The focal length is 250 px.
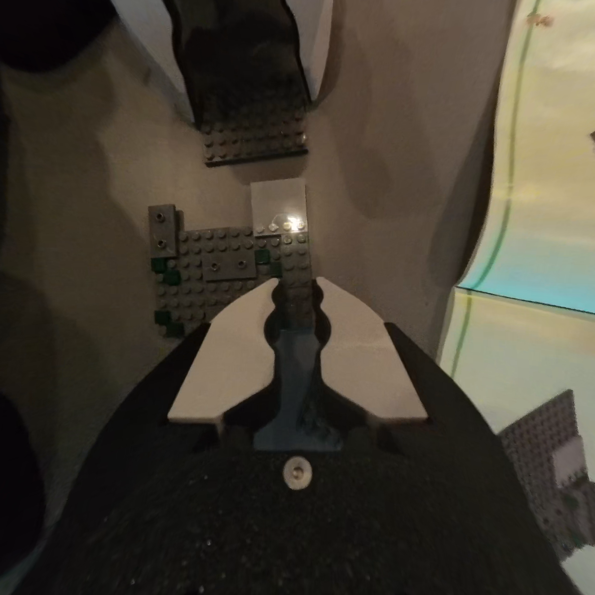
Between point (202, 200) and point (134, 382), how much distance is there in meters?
0.12

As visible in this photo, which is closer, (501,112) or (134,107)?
(501,112)

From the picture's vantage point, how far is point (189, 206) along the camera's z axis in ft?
0.52

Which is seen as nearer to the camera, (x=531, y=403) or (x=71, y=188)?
(x=531, y=403)

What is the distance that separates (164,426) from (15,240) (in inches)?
7.84

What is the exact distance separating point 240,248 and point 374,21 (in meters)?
0.16

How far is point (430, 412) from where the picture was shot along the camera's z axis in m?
0.06

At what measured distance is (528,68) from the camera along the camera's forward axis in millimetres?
141

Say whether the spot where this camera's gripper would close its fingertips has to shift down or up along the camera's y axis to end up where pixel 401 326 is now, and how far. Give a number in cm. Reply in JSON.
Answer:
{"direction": "down", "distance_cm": 2.6}

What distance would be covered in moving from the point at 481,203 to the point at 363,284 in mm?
82

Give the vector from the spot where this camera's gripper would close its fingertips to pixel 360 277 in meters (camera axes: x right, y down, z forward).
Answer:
(0.038, -0.004, 0.005)

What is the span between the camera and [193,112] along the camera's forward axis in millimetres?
147

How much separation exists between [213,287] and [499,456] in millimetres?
142

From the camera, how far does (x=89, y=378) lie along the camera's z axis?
0.16 m

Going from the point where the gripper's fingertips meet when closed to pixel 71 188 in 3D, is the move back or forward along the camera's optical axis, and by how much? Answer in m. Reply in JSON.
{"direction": "forward", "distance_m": 0.019}

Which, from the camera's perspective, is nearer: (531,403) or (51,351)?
(531,403)

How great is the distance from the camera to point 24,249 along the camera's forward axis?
0.17 m

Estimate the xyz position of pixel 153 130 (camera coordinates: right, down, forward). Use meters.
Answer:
(-0.092, -0.107, 0.160)

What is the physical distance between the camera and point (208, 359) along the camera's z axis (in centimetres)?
7.9

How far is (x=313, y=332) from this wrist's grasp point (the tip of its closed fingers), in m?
0.03

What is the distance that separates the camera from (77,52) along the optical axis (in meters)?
0.16

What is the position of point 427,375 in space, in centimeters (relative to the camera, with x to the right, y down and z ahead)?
(3.8, 2.3, 7.4)

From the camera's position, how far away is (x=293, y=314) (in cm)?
14.7

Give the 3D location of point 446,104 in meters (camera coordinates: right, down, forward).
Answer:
(0.087, -0.113, 0.146)

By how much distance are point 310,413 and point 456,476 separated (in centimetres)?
10.5
